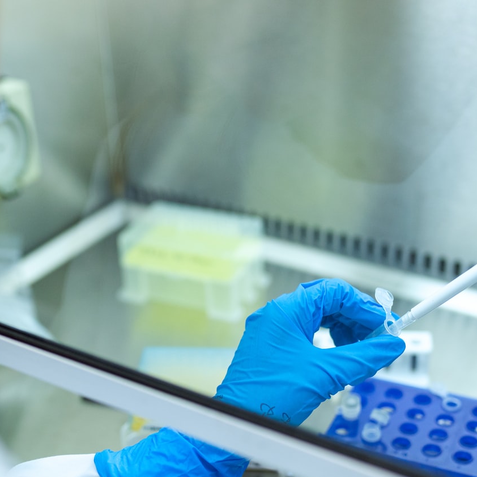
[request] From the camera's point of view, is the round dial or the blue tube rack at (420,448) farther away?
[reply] The round dial.
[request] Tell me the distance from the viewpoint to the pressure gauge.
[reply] Around 1068 mm.
